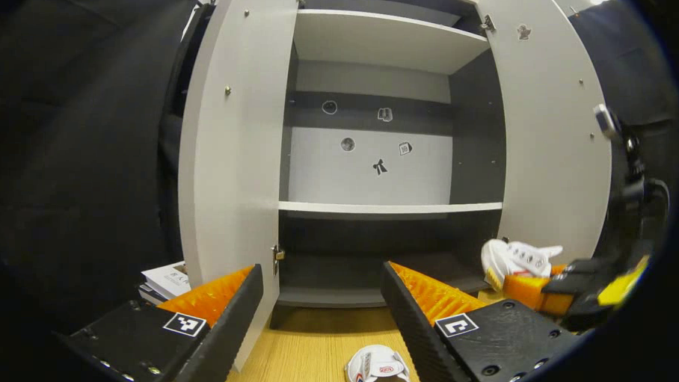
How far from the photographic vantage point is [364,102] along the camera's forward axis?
62.6 cm

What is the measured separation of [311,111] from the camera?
2.038 ft

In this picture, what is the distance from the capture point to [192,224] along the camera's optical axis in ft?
0.41

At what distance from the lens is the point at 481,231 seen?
0.48 m

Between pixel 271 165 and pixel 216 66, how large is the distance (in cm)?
21.0

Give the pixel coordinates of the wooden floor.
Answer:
(302, 363)

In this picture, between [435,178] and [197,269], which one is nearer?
[197,269]

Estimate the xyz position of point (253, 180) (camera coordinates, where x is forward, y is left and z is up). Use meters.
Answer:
(0.251, 0.094, 0.012)

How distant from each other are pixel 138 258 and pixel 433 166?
1.05 m

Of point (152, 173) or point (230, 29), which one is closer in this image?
point (230, 29)

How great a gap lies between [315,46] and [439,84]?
39.9 centimetres

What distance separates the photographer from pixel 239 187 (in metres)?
0.21

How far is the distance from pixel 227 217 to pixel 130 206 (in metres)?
0.72

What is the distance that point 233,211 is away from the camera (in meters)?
0.20

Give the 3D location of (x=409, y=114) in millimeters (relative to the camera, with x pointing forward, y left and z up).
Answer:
(640, -206, 246)

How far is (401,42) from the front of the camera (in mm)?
460

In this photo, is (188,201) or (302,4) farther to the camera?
(302,4)

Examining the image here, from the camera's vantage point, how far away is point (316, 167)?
2.126ft
